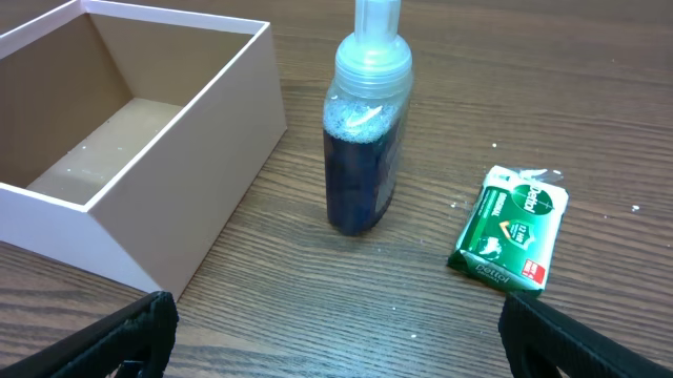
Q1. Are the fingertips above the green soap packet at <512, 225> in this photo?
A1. no

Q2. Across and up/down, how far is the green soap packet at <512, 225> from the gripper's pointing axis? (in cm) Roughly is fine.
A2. right 12 centimetres and down 4 centimetres

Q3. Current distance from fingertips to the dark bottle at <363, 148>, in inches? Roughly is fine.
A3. 4 inches

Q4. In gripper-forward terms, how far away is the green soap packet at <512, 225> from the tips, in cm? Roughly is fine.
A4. 12 centimetres

